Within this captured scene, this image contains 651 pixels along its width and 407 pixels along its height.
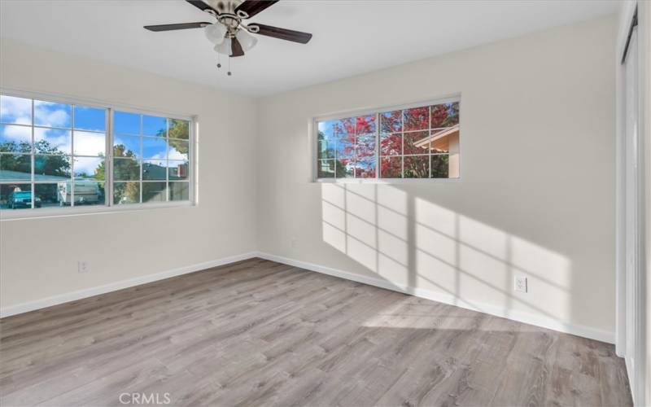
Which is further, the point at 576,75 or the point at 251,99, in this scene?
the point at 251,99

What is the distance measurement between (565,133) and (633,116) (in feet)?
2.69

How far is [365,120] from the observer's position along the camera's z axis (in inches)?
166

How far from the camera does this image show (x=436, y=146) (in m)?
3.64

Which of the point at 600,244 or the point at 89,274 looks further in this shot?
the point at 89,274

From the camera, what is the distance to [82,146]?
3711mm

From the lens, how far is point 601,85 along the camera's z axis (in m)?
2.63

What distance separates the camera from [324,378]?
219 cm

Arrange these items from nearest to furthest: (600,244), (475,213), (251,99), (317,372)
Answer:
1. (317,372)
2. (600,244)
3. (475,213)
4. (251,99)

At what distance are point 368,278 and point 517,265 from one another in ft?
5.37

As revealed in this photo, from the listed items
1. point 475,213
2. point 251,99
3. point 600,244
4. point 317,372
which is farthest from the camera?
point 251,99

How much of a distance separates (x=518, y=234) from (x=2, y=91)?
4802 mm

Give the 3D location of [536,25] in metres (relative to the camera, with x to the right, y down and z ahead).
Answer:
(1.71, -1.44, 2.81)

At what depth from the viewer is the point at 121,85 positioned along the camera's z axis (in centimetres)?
388

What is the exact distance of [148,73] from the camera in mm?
4090

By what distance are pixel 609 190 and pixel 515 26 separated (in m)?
1.48

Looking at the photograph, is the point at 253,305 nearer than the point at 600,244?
No

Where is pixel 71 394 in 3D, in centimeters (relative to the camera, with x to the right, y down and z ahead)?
(-148, 111, 202)

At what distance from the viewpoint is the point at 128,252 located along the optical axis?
400 centimetres

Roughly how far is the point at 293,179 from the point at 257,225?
105 cm

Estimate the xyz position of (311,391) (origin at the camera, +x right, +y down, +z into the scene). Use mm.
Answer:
(-84, 1109, 2049)

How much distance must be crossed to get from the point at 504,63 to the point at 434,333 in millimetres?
2413

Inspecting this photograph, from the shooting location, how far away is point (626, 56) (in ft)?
7.48
